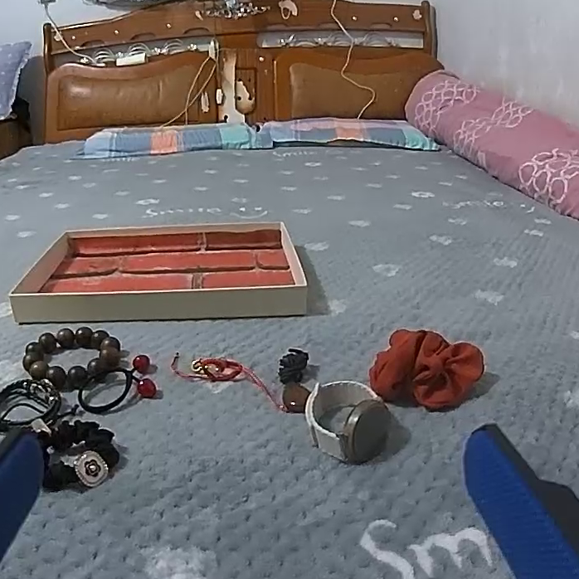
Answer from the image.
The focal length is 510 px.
<question>Should the camera pan right to bring the wooden headboard near 191,54 to the centre of the shot?
1) no
2) yes</question>
<answer>1</answer>
<question>Is the right half of the image free of the orange scrunchie?
1) no
2) yes</question>
<answer>1</answer>
<question>Stitching this image onto the left end of a panorama, would the orange scrunchie sit nearer the stitch line than the far edge?
1) yes
2) no</question>
<answer>1</answer>
